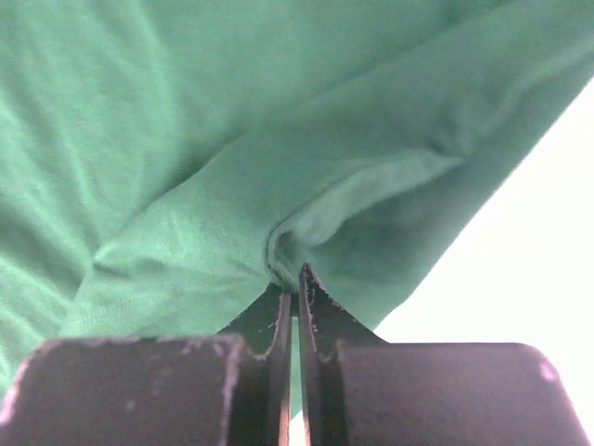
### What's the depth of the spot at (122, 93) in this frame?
approximately 16.0 centimetres

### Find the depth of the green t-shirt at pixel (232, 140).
approximately 16.3 centimetres

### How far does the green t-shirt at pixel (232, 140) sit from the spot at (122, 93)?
approximately 5.3 centimetres

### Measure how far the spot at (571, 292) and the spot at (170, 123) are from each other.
approximately 20.7 centimetres

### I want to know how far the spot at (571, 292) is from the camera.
approximately 17.5 centimetres

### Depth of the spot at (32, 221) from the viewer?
approximately 18.2 centimetres

